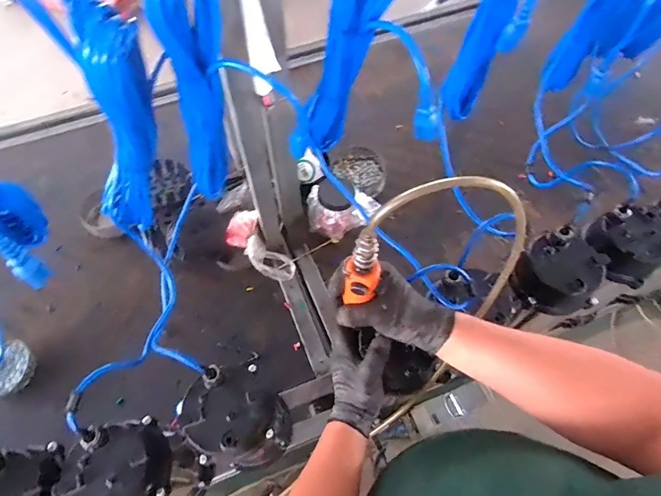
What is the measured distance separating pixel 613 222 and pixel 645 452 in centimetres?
39.2

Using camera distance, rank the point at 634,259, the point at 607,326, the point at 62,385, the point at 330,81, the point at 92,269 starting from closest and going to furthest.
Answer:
the point at 330,81, the point at 634,259, the point at 62,385, the point at 92,269, the point at 607,326

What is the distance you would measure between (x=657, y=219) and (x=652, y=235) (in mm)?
36

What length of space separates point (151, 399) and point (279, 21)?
2.423 feet

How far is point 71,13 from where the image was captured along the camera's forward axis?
0.336m

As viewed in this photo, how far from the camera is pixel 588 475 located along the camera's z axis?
1.157 feet

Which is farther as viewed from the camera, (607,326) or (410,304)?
(607,326)

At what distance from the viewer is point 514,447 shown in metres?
0.439

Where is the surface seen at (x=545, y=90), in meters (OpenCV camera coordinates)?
(0.425, -0.313, 0.806)

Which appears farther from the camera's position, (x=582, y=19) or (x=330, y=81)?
(x=582, y=19)

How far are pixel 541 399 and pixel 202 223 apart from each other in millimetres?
723

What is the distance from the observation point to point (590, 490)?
1.075 feet

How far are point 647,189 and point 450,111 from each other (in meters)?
0.678

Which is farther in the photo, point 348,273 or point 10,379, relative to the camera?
point 10,379

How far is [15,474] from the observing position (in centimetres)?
47.8

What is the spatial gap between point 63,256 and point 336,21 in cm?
84.5

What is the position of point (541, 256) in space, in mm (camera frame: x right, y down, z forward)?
(327, 13, 633)

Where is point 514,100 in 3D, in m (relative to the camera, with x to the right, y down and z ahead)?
(0.519, -0.419, 1.146)

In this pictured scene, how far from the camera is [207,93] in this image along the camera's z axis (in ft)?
1.474

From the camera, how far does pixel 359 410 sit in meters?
0.530

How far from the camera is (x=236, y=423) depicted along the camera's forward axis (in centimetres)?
51.0

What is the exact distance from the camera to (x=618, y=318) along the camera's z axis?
1685 millimetres

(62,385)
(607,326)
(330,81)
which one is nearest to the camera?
(330,81)
